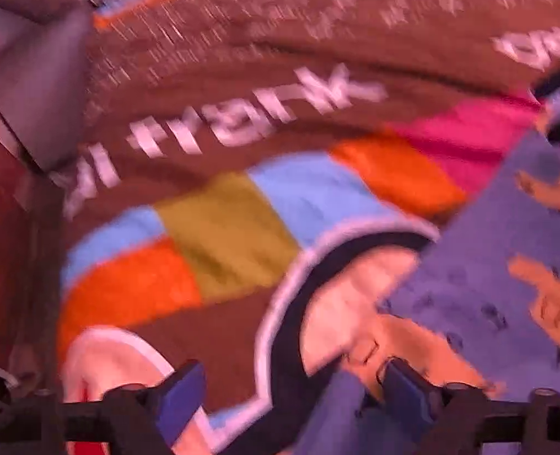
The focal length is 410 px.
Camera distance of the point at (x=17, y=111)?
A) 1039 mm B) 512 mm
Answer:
A) 1039 mm
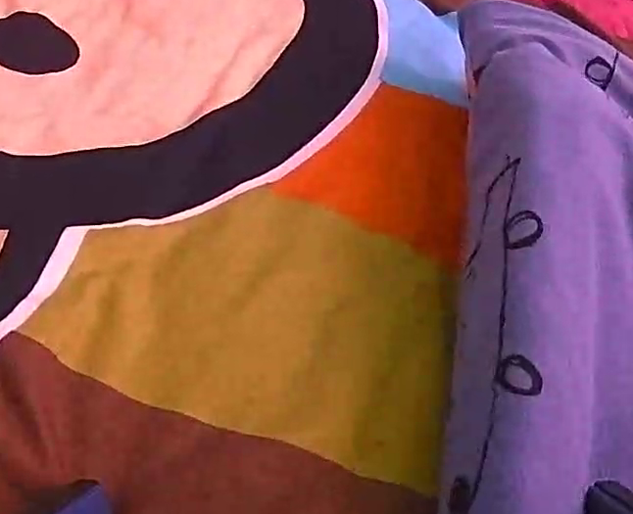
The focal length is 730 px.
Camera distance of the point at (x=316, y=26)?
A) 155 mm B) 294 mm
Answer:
B) 294 mm
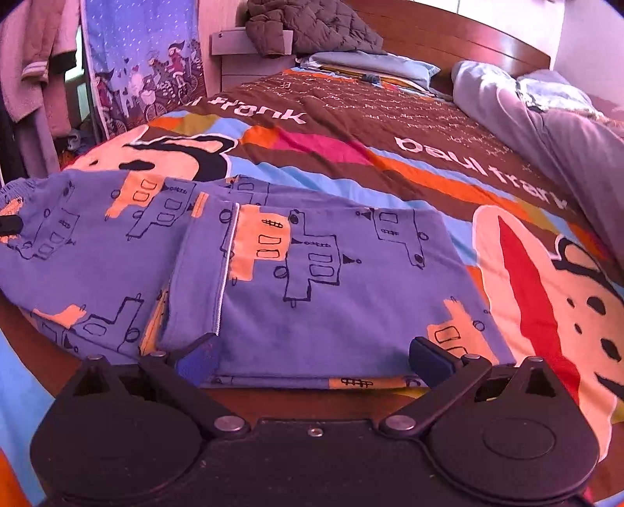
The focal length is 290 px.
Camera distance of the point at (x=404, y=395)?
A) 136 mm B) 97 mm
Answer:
A) 136 mm
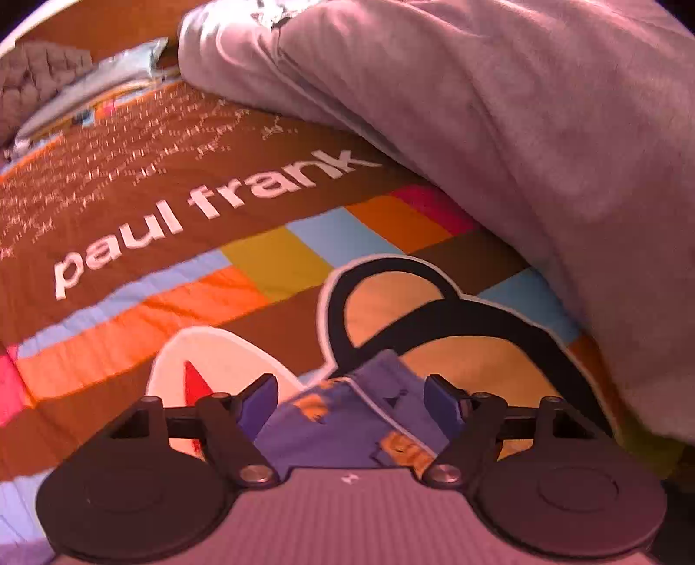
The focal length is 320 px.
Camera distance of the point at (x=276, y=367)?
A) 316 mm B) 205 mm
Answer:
B) 205 mm
